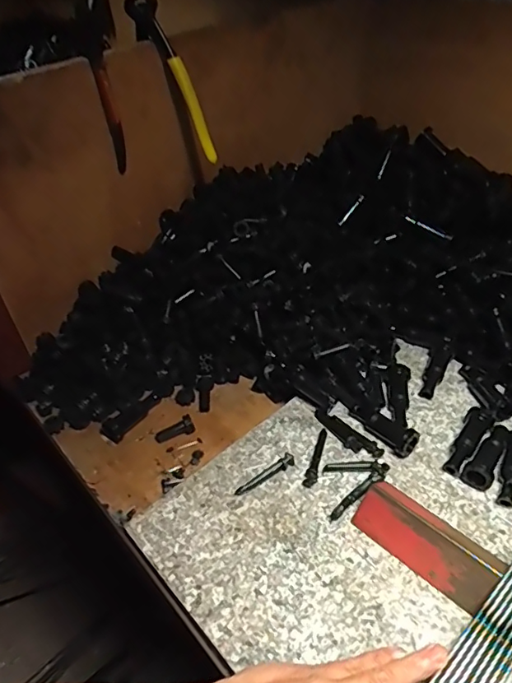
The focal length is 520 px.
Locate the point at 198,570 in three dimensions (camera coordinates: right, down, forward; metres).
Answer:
(-0.044, 0.175, 0.395)

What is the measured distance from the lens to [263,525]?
419 millimetres

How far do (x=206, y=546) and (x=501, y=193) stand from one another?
0.508 m

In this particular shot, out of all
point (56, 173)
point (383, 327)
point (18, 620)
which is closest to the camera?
point (56, 173)

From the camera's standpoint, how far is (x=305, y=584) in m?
0.382

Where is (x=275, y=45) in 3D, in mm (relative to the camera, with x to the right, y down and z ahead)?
(25, -377, 660)

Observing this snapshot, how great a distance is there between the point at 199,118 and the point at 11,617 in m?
1.202

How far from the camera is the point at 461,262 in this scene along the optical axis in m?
0.595

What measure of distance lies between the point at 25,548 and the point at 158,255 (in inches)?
40.42

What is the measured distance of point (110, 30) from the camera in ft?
4.155

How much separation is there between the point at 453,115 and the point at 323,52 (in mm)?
200

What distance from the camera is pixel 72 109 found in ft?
1.550

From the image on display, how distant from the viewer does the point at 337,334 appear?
0.540m

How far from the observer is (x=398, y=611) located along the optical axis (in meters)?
0.364

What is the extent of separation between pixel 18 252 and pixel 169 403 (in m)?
0.230

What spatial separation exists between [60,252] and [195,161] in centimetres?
18.6

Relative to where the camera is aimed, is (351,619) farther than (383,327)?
No

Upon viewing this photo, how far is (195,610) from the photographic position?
0.374 metres

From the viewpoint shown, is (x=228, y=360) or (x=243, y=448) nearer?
(x=243, y=448)

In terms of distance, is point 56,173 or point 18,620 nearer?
point 56,173

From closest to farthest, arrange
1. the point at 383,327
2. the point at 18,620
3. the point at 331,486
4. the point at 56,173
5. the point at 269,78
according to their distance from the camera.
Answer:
1. the point at 331,486
2. the point at 56,173
3. the point at 383,327
4. the point at 269,78
5. the point at 18,620

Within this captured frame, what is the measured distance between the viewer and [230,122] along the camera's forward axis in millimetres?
617

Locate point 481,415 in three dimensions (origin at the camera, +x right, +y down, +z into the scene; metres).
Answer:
(0.204, 0.066, 0.468)
